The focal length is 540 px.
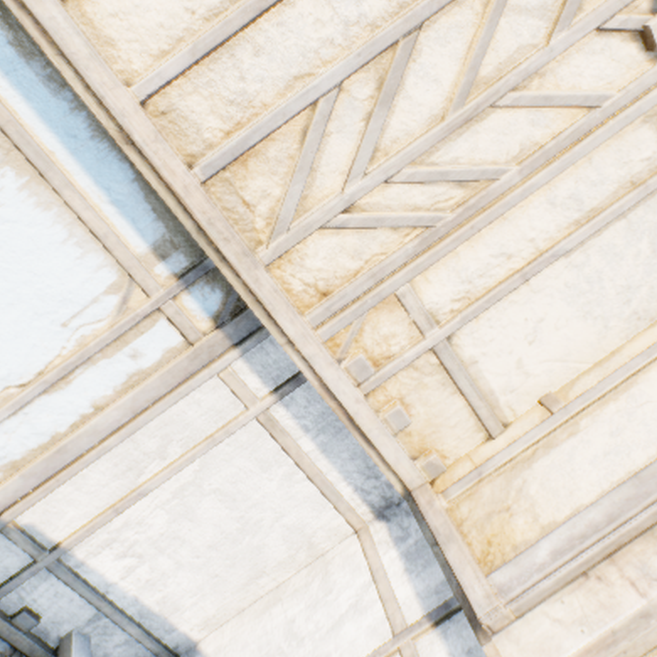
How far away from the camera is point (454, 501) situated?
3.33m

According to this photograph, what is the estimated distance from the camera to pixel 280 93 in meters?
2.43

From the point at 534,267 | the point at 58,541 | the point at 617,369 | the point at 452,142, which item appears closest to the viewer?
the point at 452,142

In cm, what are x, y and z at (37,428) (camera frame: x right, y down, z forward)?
(-187, 62, 346)

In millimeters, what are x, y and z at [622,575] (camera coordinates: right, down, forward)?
(1319, 1090, 2666)

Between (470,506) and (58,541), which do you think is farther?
(58,541)

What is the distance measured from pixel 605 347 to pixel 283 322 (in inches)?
80.4

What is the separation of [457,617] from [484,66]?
124 inches

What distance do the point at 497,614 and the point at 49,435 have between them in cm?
278

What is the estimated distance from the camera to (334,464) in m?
4.09

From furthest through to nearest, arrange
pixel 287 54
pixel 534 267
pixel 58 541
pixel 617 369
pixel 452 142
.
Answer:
pixel 58 541, pixel 617 369, pixel 534 267, pixel 452 142, pixel 287 54

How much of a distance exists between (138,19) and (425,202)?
64.2 inches

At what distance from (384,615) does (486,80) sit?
3.31 metres

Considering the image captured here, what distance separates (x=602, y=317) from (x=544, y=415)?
68 centimetres

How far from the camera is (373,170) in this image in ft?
8.75

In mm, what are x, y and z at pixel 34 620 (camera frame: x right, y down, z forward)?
(-2098, 2041, 3980)

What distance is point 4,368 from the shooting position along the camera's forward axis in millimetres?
3250

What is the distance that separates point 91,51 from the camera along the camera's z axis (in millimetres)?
2139

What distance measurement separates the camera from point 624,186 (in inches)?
120

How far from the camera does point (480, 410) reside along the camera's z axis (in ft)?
11.1

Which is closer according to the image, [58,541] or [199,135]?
[199,135]

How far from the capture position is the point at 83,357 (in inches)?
130

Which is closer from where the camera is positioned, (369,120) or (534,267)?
(369,120)
